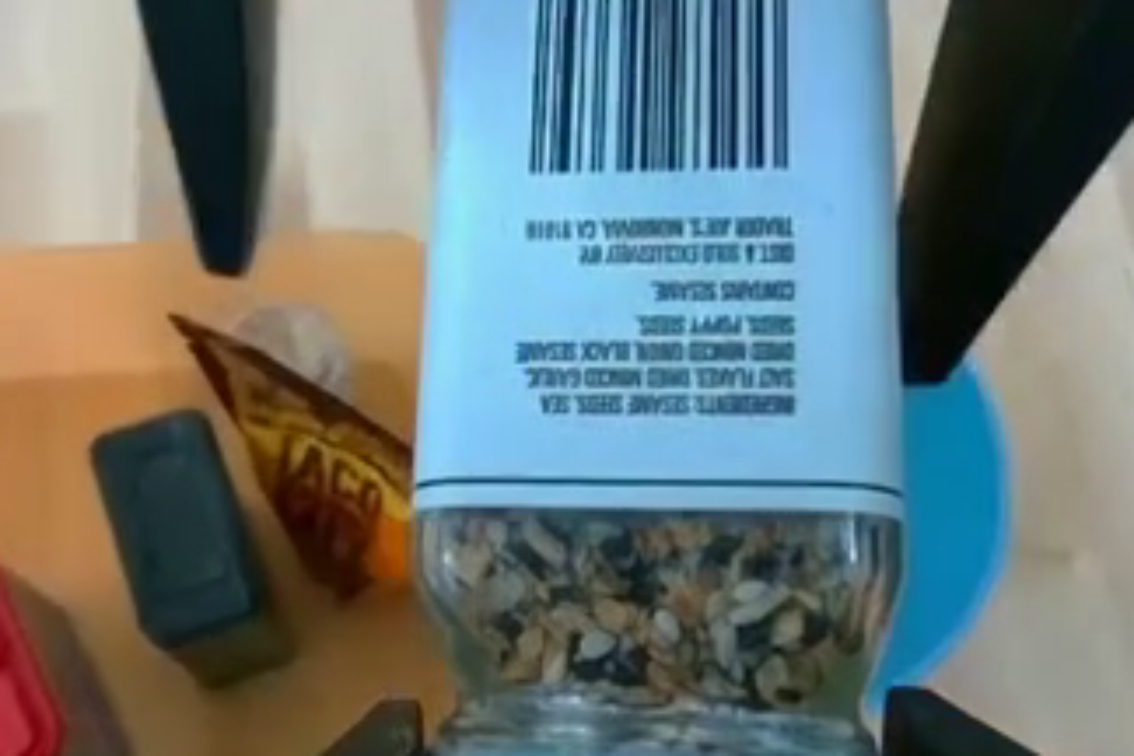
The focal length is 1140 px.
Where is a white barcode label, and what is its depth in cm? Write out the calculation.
Position in the image: (663, 43)
Endpoints: (535, 66), (790, 60)
Apparent size = √((790 - 535)² + (66 - 60)²) = 255 px
Real size ≈ 2.3 cm
Distance = focal length · real size / apparent size = 1140 · 2.3 / 255 = 10.3 cm
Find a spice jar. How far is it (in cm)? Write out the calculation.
Position in the image: (656, 470)
Endpoints: (421, 414), (897, 414)
Apparent size = 897 - 421 = 476 px
Real size ≈ 4.1 cm
Distance = focal length · real size / apparent size = 1140 · 4.1 / 476 = 9.8 cm
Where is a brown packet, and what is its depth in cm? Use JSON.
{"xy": [330, 460], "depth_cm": 30.0}
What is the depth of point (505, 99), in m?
0.104
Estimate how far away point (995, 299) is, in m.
0.122
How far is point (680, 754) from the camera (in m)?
0.090
